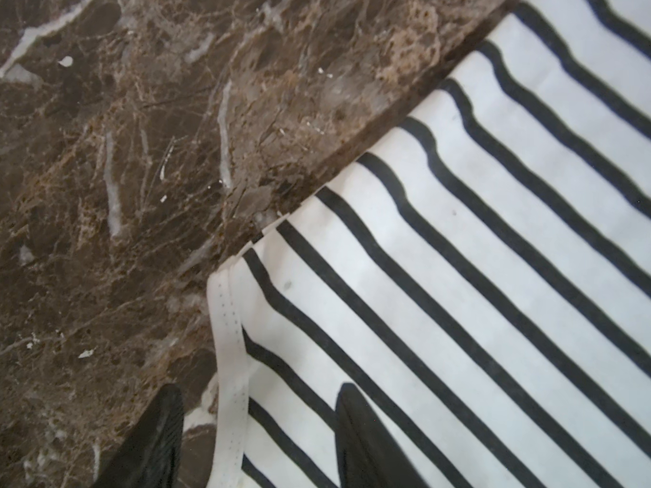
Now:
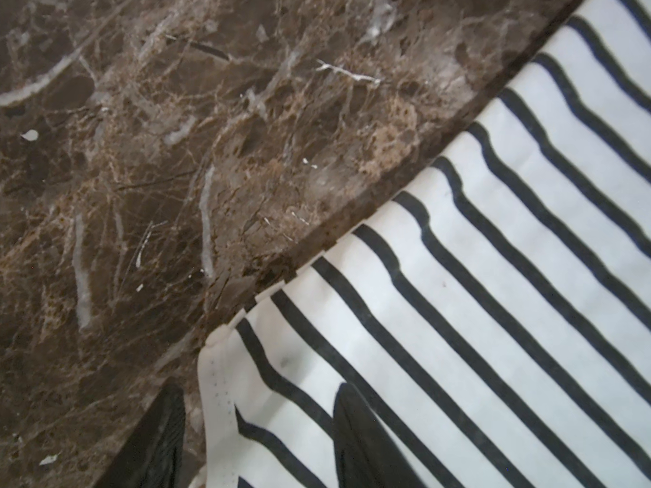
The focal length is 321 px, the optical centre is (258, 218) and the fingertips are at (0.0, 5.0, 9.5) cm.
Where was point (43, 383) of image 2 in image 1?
[80, 286]
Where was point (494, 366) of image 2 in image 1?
[510, 295]
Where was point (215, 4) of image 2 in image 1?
out of view
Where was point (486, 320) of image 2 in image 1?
[501, 249]
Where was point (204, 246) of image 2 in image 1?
[222, 158]
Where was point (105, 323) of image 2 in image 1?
[133, 231]
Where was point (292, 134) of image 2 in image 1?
[308, 44]
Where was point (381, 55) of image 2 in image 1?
out of view
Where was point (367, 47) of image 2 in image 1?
out of view
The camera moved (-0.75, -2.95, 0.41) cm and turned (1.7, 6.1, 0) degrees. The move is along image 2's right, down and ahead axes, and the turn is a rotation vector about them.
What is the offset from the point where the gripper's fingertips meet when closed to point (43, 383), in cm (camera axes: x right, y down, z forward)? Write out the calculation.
Same point in image 1: (80, 286)
Lens distortion: small
Without the rotation = (80, 286) rotated by (-1.7, -6.1, 0) degrees = (31, 301)
Parallax in y = 301 - 383 = -82 px
Pixels from centre = 301 - 218 = 83 px
Depth = (focal length * move down - pixels from centre * move ahead) / parallax = (321 * (-2.95) - 83 * 0.41) / (-82) = (-946.95 - 34.03) / (-82) = -980.98 / (-82) = 12.0 cm
Right of the camera ≈ -8.1 cm
Down from the camera ≈ 5.8 cm
From the fingertips = (right, down, depth) - fingertips = (-8.1, 5.8, 12.0) - (0.0, 5.0, 9.5) = (-8.1, 0.8, 2.5) cm
Between the fingers? no
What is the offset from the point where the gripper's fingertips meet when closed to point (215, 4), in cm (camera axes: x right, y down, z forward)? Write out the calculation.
Same point in image 1: out of view, so can't triangulate
Depth by eye ≈ 12.8 cm
Right of the camera ≈ -1.7 cm
Down from the camera ≈ -8.0 cm
From the fingertips = (right, down, depth) - fingertips = (-1.7, -8.0, 12.8) - (0.0, 5.0, 9.5) = (-1.7, -13.0, 3.3) cm
Between the fingers? no
